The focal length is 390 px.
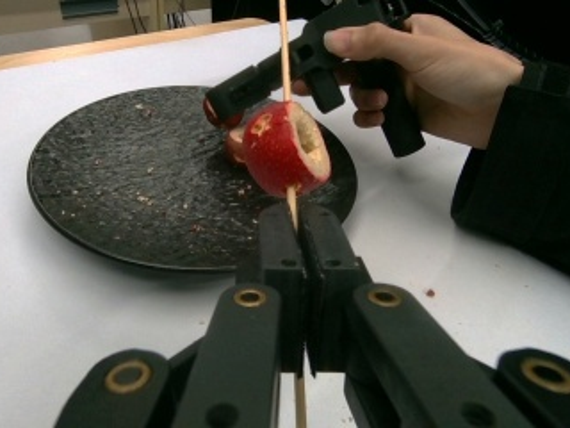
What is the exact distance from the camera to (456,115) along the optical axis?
26.4cm

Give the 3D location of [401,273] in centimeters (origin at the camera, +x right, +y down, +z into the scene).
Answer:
(6.8, 3.5, 23.4)

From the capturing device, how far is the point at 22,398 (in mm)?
146

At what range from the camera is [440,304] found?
0.22m

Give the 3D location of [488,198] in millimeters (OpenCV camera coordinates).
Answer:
(127, -9, 252)

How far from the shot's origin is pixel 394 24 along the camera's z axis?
0.810 feet

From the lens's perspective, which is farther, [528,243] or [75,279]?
[528,243]

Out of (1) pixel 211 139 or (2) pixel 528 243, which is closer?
(2) pixel 528 243

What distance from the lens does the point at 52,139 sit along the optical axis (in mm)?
240

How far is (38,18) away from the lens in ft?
3.83

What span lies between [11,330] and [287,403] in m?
0.13

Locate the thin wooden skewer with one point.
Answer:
(284, 54)

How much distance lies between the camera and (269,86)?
0.26 m

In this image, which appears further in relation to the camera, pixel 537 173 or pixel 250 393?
pixel 537 173

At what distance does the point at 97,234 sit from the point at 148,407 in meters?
0.16

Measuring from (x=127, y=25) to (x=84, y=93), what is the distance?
4.079 feet

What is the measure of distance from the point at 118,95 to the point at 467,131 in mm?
258

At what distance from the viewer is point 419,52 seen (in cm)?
23.3
